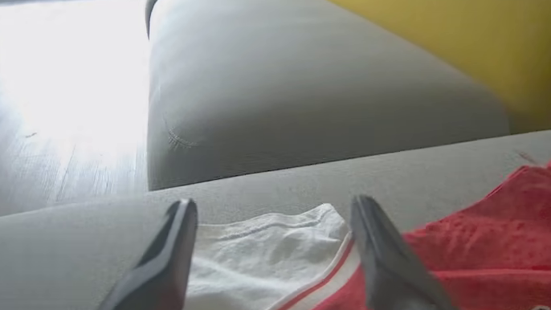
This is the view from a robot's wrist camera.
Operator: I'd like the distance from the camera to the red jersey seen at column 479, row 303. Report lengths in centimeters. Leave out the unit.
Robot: 23.5
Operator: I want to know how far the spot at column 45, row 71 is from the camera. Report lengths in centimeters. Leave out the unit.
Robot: 178.0
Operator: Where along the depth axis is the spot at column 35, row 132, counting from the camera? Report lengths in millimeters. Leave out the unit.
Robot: 1288
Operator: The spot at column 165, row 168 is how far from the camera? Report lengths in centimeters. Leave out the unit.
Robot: 55.2
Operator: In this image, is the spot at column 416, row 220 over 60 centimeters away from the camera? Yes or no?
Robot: no
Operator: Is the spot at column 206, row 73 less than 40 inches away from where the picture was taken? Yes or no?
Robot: yes
